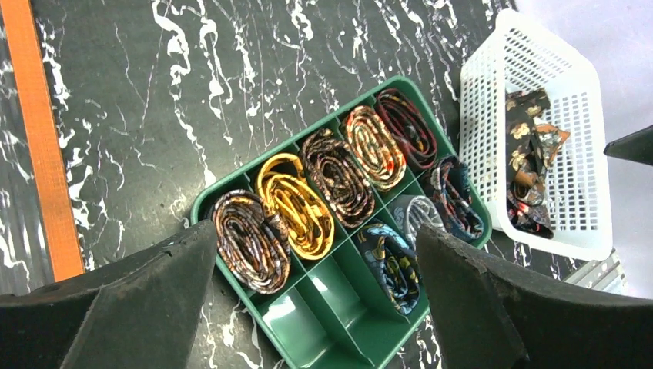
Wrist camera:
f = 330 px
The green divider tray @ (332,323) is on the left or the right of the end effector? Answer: Right.
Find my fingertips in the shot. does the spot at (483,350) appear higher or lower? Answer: Lower.
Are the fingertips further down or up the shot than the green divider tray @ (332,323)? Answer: Up.
